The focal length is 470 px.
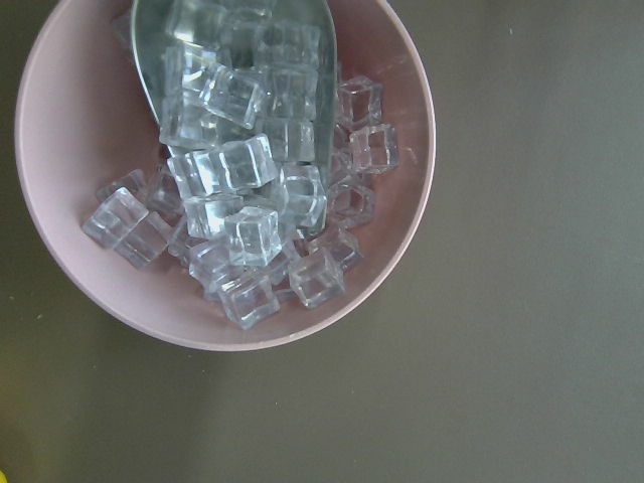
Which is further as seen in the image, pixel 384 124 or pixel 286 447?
pixel 286 447

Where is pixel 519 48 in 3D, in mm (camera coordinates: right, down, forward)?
(129, -126, 306)

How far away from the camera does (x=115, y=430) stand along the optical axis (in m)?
0.33

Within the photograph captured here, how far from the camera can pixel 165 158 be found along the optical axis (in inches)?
11.57

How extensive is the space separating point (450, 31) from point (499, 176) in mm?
101

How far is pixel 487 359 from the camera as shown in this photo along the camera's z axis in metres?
0.33

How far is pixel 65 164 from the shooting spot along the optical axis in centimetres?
24.5

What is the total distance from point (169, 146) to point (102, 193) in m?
0.06

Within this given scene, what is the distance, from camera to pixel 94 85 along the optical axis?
25.1cm

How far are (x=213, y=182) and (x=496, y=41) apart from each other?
0.691ft

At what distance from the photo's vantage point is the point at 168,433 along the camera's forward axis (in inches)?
13.13

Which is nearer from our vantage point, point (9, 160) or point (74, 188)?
point (74, 188)

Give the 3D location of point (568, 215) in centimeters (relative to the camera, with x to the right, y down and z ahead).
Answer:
(16.6, -1.6, 31.5)

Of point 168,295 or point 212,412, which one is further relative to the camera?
point 212,412

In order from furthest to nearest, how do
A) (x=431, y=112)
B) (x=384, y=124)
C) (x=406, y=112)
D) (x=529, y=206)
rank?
(x=529, y=206) → (x=384, y=124) → (x=406, y=112) → (x=431, y=112)

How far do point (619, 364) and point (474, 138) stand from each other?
0.19m

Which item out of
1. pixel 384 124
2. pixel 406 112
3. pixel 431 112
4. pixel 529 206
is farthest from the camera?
pixel 529 206

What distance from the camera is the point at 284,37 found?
22.2 cm

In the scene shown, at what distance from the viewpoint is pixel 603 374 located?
324mm

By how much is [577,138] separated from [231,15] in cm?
23.4

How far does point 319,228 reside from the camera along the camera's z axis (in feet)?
0.84

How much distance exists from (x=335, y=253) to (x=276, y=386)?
0.429 ft

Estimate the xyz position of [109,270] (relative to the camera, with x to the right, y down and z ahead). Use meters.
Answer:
(-0.113, 0.016, 0.246)
